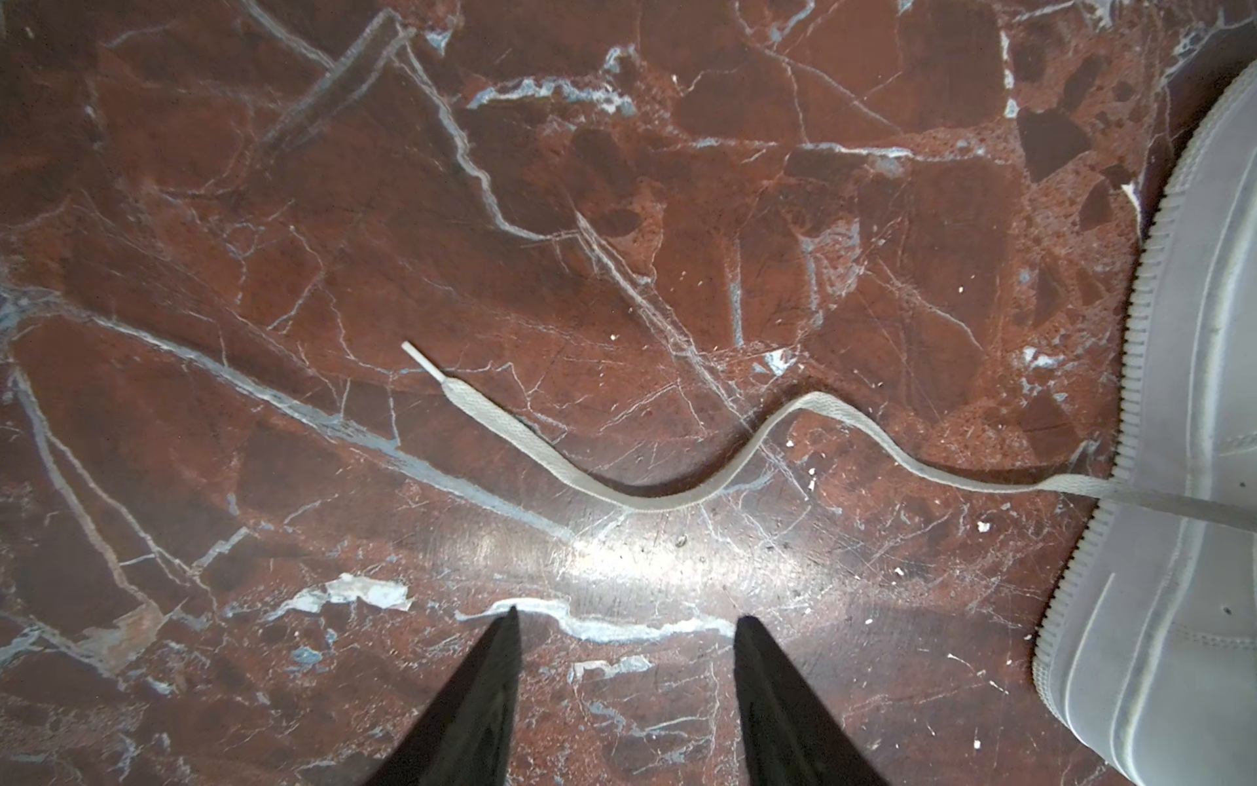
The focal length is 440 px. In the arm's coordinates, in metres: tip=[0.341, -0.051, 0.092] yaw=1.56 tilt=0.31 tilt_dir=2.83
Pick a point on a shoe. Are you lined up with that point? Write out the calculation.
Shoe: at (1146, 650)
Where the gripper would land: (601, 495)
Gap right in the picture ≈ 0.214 m
Gap up in the picture ≈ -0.057 m
Picture right, in the arm's axes = (cos(yaw), sin(yaw)) = (cos(1.56), sin(1.56)) = (0.011, 1.000)
Picture up, in the arm's axes = (-sin(yaw), cos(yaw)) = (-1.000, 0.011)
Move = gap right × picture right + gap up × picture up = 0.214 × (0.011, 1.000) + (-0.057) × (-1.000, 0.011) = (0.059, 0.213) m
New position = tip + move = (0.341, -0.051) + (0.059, 0.213) = (0.400, 0.162) m
Length of the move = √(0.059² + 0.213²) = 0.221 m
Lined up (within 0.02 m)? 0.221 ≥ 0.02, so no
